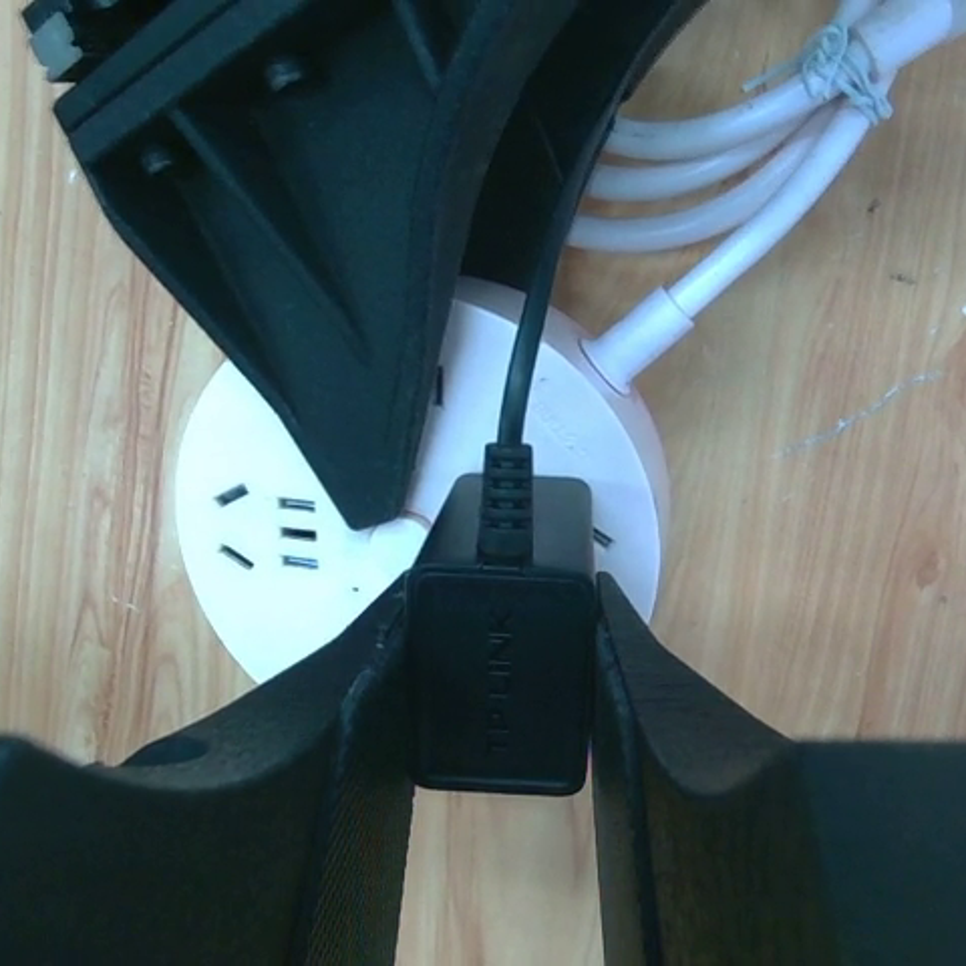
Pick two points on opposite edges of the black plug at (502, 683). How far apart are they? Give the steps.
Physical size ~ 4.4 cm
Edge pixels: (502, 490), (502, 791)
Apparent size = 791 - 490 = 301 px
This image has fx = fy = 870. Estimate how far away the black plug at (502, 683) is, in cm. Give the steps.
Distance = focal length * physical size / apparent size = 870 * 4.4 / 301 = 12.7 cm
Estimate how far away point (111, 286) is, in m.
0.210
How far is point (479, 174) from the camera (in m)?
0.129
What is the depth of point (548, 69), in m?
0.156
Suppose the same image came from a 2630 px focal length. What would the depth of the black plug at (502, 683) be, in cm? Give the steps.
Distance = focal length * physical size / apparent size = 2630 * 4.4 / 301 = 38.4 cm
